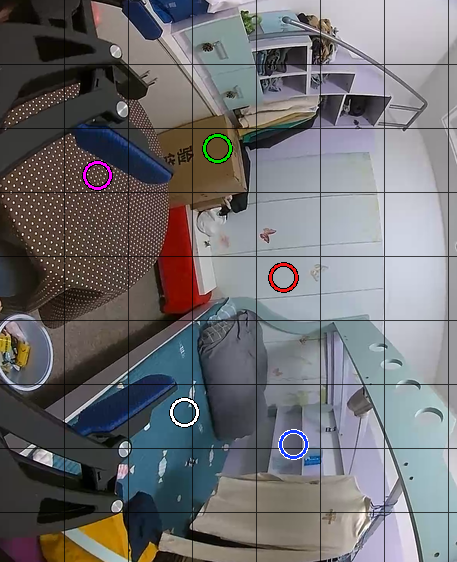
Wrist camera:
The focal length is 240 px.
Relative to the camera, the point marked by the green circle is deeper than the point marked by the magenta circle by 77 centimeters.
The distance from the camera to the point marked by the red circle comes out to 191 centimeters.
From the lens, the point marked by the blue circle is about 155 centimeters away.
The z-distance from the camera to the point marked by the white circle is 115 centimeters.
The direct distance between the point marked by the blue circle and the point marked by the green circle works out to 218 centimeters.
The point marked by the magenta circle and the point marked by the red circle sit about 168 centimeters from each other.
